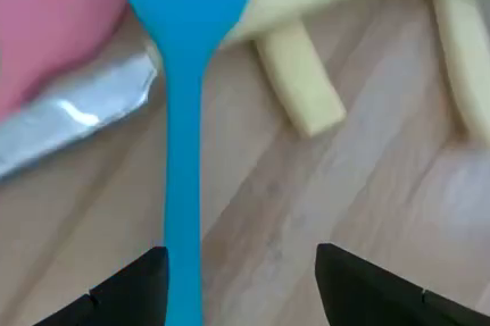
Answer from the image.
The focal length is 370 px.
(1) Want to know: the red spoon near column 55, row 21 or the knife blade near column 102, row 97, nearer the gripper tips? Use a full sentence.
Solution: Between the knife blade near column 102, row 97 and the red spoon near column 55, row 21, the end-of-arm tool is nearest to the knife blade.
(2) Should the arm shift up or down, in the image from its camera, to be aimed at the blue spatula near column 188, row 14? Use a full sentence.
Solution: In the wrist camera image, pointing straight at the blue spatula near column 188, row 14 requires the gripper to move up.
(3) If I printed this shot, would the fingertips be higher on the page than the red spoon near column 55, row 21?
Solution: No.
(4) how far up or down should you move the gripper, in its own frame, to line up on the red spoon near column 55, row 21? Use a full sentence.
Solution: The up/down move of the end effector in its own frame that lines it up with the red spoon near column 55, row 21 is 6.7 centimetres up.
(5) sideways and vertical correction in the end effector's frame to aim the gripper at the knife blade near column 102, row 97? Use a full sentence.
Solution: The alignment correction needed for the knife blade near column 102, row 97 in the tool frame is 4.2 centimetres to the left and 4.5 centimetres up.
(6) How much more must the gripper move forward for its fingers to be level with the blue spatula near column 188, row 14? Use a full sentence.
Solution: The gripper's remaining advance to be level with the blue spatula near column 188, row 14 is 1.6 centimetres.
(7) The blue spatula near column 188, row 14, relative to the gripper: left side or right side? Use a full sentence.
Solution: The side of the gripper that the blue spatula near column 188, row 14 is on is the left.
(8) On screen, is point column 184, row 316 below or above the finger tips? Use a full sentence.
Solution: Point column 184, row 316 appears below the finger tips in the photo.
